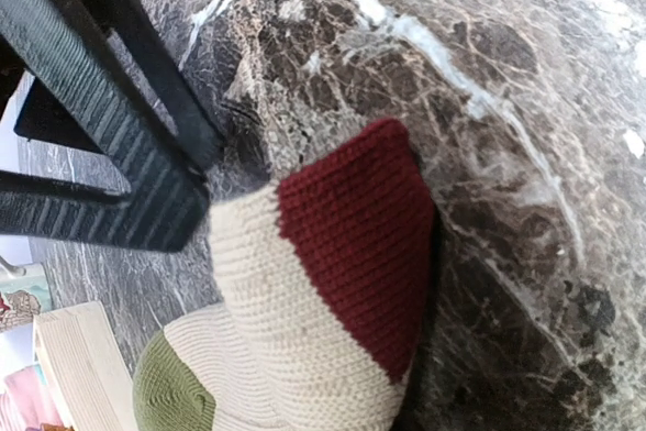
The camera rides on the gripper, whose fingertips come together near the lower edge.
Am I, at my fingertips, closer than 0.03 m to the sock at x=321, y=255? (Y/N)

N

